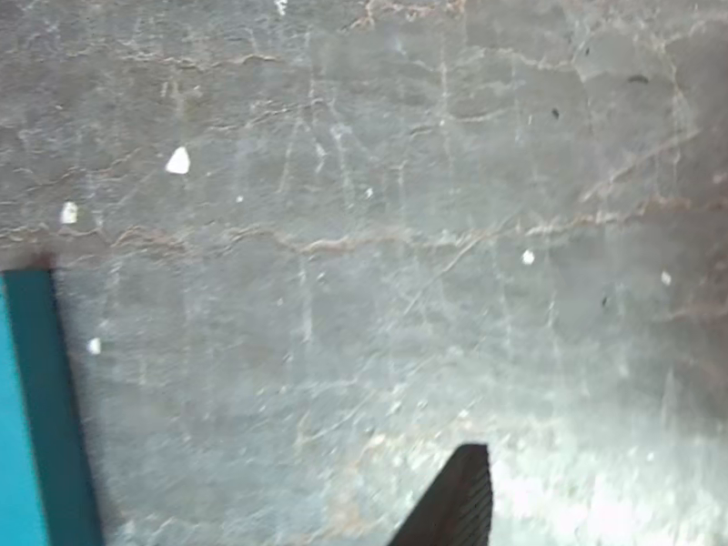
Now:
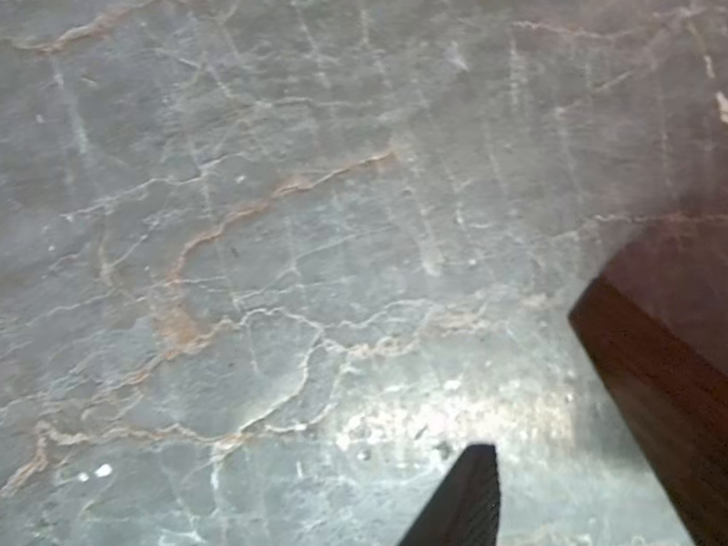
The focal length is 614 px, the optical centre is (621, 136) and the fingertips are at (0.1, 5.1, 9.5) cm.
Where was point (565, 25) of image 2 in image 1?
[718, 369]
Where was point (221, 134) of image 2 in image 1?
[416, 363]
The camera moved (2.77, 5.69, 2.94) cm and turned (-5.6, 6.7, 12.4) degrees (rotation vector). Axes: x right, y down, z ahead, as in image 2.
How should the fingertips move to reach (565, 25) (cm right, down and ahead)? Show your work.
In image 1: (718, 369)
Lens distortion: small, but non-square pixels can throw off triangulation
Depth by eye ≈ 13.1 cm
Right of the camera ≈ -1.2 cm
Down from the camera ≈ -2.2 cm
From the fingertips = (right, down, depth) − fingertips = (-1.2, -2.2, 13.1) − (0.1, 5.1, 9.5) = (-1.3, -7.3, 3.6) cm
Between the fingers? no
